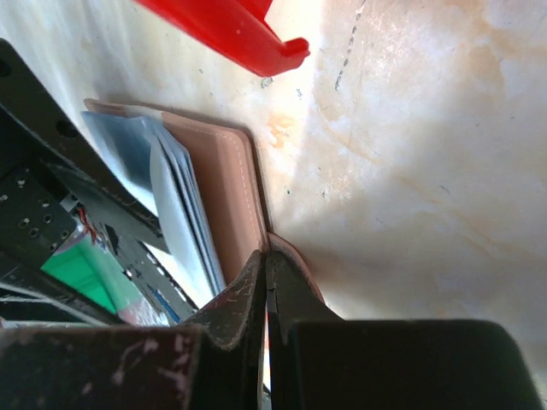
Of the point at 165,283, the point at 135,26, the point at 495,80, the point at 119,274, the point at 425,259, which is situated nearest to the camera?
the point at 495,80

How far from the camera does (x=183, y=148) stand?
0.476 ft

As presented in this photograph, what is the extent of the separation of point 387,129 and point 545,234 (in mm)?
37

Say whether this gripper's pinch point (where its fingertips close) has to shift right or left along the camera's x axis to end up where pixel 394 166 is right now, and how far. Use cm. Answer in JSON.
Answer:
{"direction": "right", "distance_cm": 3.0}

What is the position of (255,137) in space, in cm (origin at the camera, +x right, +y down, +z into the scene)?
(-0.6, -2.2, 12.4)

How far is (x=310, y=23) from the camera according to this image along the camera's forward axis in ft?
0.28

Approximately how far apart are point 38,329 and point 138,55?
155mm

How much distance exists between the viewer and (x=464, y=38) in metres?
0.06

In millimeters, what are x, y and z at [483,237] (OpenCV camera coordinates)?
(45, 7, 78)

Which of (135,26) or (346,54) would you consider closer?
(346,54)

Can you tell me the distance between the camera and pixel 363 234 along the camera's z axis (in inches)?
4.18

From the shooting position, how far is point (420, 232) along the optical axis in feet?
0.29

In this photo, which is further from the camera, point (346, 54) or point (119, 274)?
point (119, 274)

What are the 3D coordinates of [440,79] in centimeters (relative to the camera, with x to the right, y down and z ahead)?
(3.2, -2.4, 6.9)

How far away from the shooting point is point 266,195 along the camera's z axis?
13.6cm

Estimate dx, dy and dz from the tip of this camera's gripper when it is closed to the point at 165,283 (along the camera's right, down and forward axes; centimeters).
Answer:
(-9.6, 4.9, 18.6)

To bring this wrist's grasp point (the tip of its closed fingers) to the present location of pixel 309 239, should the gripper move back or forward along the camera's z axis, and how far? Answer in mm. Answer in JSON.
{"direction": "back", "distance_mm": 20}

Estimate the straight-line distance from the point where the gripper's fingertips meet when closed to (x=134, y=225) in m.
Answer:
0.07

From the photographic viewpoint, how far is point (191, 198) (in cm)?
14.7

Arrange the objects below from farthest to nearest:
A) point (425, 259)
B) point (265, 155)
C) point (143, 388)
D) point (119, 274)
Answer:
1. point (119, 274)
2. point (265, 155)
3. point (425, 259)
4. point (143, 388)

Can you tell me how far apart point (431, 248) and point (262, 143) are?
0.06 m

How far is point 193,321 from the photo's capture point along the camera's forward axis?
0.262 ft

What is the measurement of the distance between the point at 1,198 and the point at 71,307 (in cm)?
6.8

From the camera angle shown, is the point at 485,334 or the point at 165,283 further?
the point at 165,283

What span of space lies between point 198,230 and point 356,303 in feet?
0.23

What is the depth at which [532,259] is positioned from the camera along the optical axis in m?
0.07
